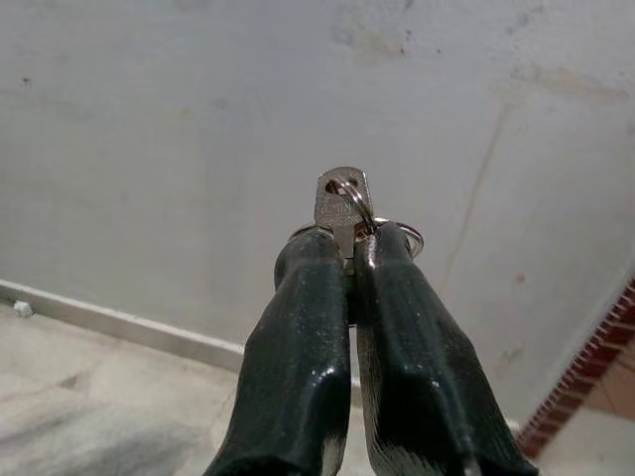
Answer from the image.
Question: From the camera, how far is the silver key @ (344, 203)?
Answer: 9.7 centimetres.

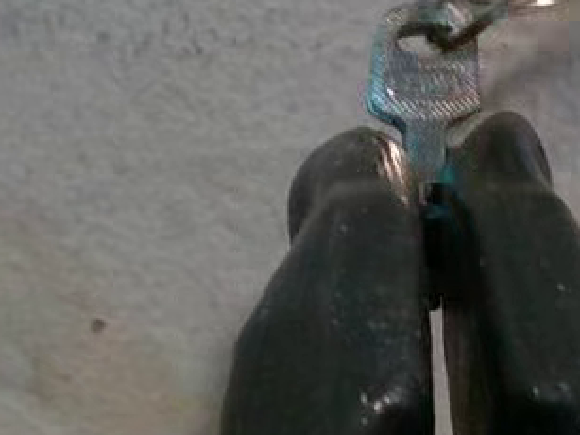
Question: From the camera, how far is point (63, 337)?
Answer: 19.0 centimetres.

